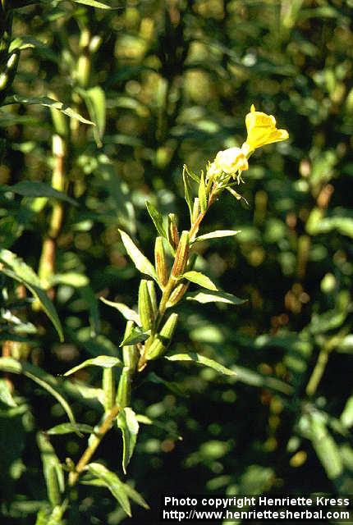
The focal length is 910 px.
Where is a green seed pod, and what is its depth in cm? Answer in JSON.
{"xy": [161, 262], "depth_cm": 52.7}
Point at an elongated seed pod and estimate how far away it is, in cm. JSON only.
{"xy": [145, 306], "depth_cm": 52.8}
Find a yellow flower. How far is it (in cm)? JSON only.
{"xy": [262, 130], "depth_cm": 48.4}
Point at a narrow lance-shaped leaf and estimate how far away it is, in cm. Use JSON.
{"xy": [47, 104], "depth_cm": 52.9}
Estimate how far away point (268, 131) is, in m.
0.483
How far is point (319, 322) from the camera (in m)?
0.784
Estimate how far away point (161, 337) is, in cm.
53.2
